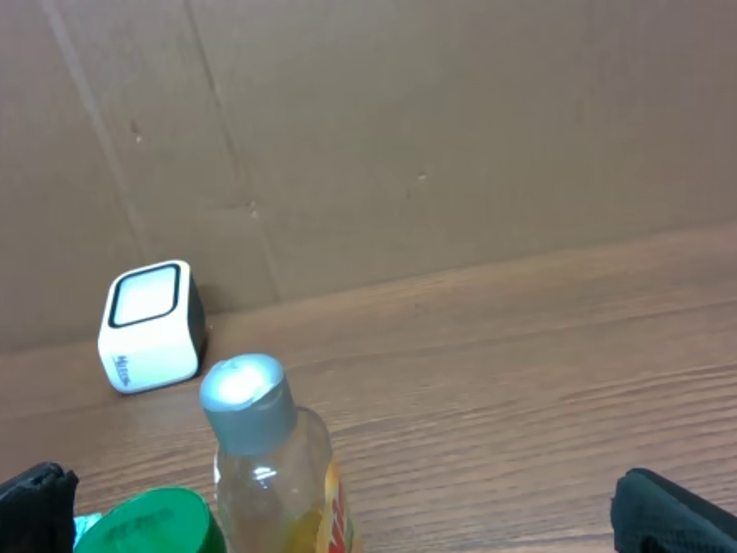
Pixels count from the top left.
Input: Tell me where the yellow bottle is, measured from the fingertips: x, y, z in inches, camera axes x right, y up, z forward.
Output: -1.0, -1.4, 3.9
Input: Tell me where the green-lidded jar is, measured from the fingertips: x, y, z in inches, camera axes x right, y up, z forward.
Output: -3.5, -3.0, 5.5
